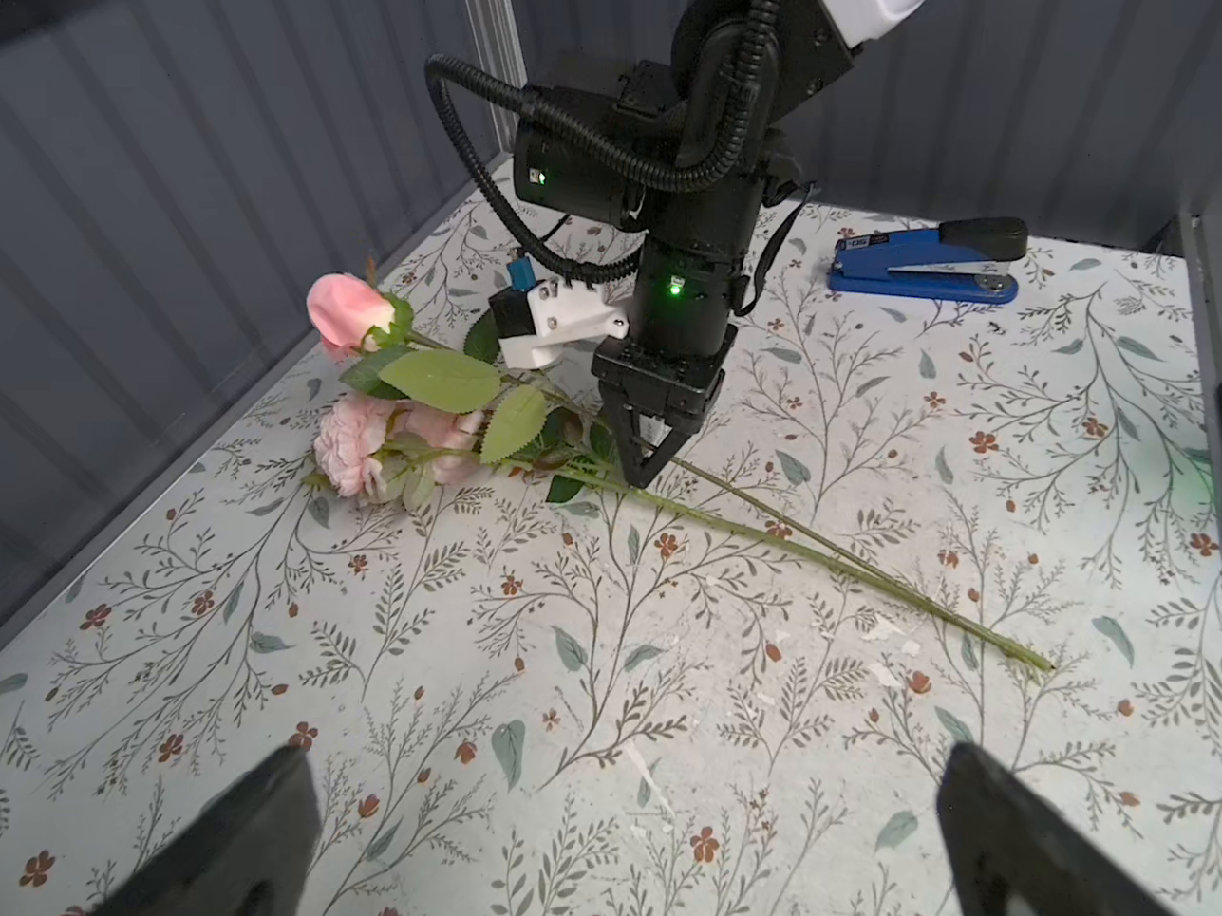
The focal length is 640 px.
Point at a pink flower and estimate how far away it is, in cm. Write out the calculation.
Pixel: (348, 308)
Opposite edges: (316, 328), (382, 296)
Apparent size = √((382 − 316)² + (328 − 296)²) = 73 px
Physical size ≈ 4.4 cm
Depth = focal length × physical size ÷ apparent size = 640 × 4.4 ÷ 73 = 38.6 cm
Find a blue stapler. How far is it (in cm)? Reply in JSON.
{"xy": [880, 265], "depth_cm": 55.6}
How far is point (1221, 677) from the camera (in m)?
0.343
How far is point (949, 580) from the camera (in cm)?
39.4
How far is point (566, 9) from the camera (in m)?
0.720
